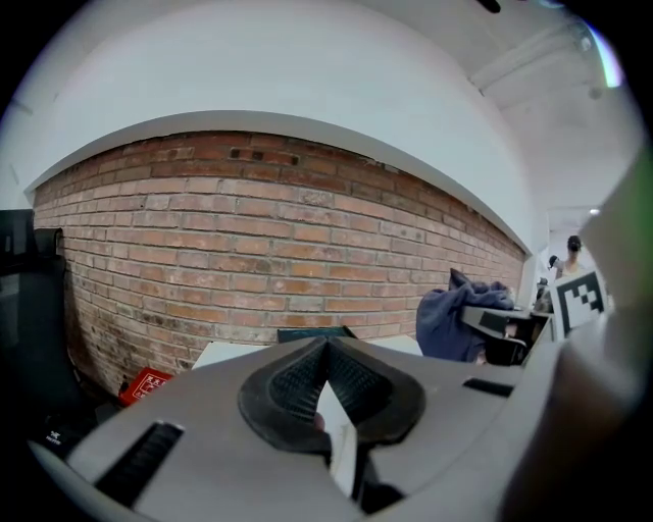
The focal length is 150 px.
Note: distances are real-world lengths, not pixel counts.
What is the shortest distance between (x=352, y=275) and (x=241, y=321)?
1.333 feet

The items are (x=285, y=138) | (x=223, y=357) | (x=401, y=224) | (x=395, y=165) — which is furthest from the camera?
(x=401, y=224)

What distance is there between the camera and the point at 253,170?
0.42 m

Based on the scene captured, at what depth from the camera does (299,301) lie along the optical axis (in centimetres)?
49.2

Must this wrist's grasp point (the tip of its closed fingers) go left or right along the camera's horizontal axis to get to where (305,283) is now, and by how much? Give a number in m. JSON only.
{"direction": "left", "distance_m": 0.074}

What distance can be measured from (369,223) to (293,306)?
0.39 metres

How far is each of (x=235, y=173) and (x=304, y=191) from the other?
0.23 metres

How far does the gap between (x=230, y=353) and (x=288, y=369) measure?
49.9cm

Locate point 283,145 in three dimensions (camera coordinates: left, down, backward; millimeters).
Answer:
(141, -381, -429)

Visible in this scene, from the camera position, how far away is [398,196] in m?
0.55

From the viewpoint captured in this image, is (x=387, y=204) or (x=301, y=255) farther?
(x=387, y=204)

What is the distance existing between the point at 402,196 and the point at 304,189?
0.39 m

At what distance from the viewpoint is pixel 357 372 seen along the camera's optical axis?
73mm

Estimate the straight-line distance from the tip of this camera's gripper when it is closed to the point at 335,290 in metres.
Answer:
0.41

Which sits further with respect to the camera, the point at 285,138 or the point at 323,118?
the point at 285,138

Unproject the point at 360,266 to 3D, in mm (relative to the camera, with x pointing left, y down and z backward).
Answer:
(-122, 22, -535)

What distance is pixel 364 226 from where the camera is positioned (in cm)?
52.7

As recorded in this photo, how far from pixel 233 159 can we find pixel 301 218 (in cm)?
30.2

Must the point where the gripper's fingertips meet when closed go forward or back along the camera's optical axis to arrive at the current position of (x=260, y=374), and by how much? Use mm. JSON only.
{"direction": "back", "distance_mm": 54}

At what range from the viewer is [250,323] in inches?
17.98

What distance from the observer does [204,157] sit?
1.215 feet

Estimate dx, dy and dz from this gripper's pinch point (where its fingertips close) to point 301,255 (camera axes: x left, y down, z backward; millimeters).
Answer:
(85, -69, -371)

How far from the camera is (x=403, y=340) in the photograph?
587 mm

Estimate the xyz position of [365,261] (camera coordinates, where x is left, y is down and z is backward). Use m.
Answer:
(-0.142, 0.004, -0.539)

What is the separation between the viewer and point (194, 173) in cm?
36.9

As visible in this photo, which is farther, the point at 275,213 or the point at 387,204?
the point at 387,204

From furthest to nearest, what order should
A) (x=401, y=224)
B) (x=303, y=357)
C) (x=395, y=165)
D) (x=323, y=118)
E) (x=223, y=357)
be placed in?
(x=401, y=224)
(x=395, y=165)
(x=223, y=357)
(x=323, y=118)
(x=303, y=357)
